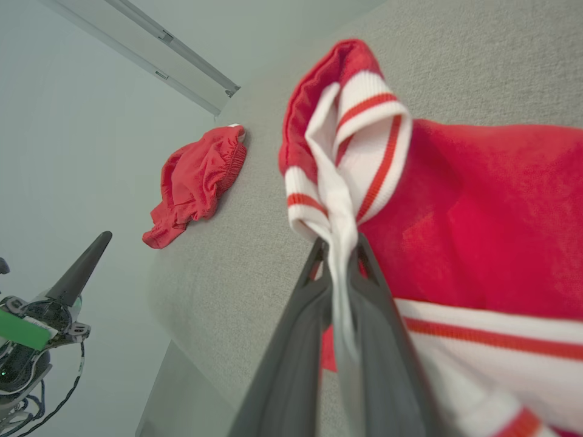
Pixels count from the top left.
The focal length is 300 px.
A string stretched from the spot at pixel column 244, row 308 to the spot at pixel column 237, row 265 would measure 5.3 centimetres.
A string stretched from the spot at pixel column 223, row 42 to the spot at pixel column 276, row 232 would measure 74.2 centimetres.
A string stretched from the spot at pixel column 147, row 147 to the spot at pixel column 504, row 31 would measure 87.5 centimetres.
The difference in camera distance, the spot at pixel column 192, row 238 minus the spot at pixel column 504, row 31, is 27.4 centimetres.
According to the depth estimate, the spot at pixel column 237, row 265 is 32.6 centimetres from the camera.
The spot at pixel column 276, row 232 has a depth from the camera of 29.2 centimetres.
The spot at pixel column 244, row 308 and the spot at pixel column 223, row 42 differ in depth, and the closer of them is the spot at pixel column 244, row 308.
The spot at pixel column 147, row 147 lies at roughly 87.1 centimetres from the camera.
